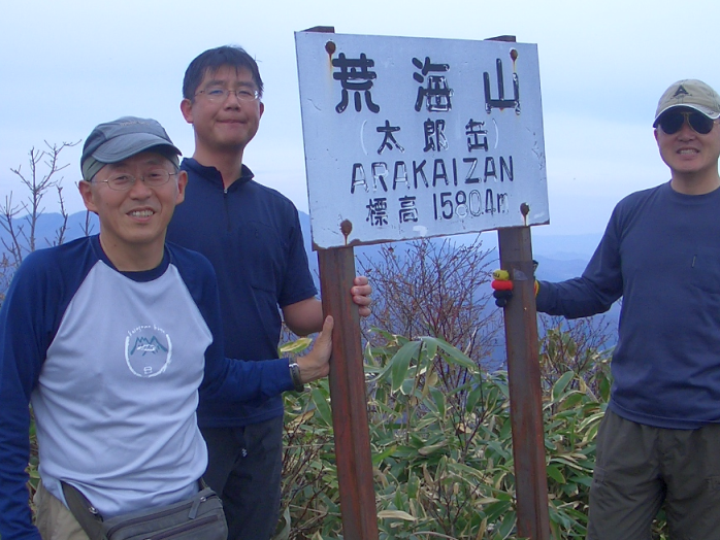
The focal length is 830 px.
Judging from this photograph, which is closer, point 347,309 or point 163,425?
point 163,425

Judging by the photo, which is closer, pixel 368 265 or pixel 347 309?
pixel 347 309

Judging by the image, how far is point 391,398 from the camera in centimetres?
387

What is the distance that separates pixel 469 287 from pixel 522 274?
12.9 ft

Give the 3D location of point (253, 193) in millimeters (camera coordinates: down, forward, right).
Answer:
(-238, 2575, -330)

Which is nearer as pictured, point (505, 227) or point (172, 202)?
point (172, 202)

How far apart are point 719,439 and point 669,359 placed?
0.31 m

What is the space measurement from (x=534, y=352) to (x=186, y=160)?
128cm

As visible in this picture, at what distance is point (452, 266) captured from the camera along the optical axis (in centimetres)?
672

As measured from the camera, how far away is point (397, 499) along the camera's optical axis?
2895 mm

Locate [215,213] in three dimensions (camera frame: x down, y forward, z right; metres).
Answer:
(-0.17, 2.47, -0.43)

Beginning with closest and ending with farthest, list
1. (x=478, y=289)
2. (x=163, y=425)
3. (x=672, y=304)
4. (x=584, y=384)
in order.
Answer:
(x=163, y=425), (x=672, y=304), (x=584, y=384), (x=478, y=289)

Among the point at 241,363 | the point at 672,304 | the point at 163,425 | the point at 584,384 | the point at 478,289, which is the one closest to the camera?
the point at 163,425

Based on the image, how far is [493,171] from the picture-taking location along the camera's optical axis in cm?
264

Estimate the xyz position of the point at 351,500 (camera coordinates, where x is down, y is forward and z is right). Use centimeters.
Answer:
(67, 238, -3)

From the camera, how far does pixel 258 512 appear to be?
257 centimetres

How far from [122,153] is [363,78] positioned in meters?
0.75

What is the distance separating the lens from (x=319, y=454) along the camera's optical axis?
342 cm

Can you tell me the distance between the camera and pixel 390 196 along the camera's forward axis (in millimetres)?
2367

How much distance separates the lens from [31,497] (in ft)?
9.22

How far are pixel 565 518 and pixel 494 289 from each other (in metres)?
1.01

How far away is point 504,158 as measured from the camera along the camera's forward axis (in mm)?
2677

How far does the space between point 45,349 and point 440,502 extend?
1.70 metres
